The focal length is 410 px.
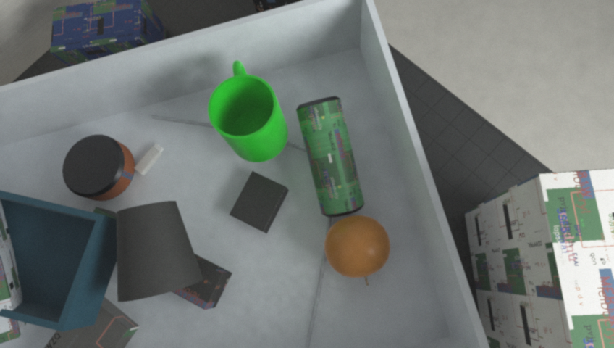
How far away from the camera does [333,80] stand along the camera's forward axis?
553mm

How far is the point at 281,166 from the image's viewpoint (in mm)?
532

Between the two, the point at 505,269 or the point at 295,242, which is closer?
the point at 505,269

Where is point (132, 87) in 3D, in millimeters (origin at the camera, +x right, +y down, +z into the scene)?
(-225, -111, 521)

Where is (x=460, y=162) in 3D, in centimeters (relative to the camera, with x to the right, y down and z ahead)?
(19.3, -1.4, 51.1)

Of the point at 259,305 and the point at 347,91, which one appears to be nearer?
the point at 259,305

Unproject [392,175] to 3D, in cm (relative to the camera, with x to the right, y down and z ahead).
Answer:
(10.9, 0.2, 51.4)

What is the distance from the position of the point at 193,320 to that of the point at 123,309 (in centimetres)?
9.3

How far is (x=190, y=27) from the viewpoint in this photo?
1.972ft

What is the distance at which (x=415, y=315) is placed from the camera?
0.472 meters

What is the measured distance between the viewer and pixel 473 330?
36.0 cm

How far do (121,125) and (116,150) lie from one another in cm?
6.2

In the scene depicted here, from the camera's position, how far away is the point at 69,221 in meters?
0.479

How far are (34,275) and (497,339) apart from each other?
1.677 ft

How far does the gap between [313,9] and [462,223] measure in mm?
309

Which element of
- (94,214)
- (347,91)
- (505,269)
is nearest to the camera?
(505,269)

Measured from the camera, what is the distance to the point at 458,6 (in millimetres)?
1305

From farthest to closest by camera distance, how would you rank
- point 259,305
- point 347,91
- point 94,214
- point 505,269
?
1. point 347,91
2. point 259,305
3. point 94,214
4. point 505,269

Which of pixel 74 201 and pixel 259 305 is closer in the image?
pixel 259 305

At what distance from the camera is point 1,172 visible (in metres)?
0.574

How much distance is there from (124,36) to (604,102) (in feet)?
4.221

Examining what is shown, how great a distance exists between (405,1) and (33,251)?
1257mm

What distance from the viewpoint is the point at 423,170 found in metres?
0.393
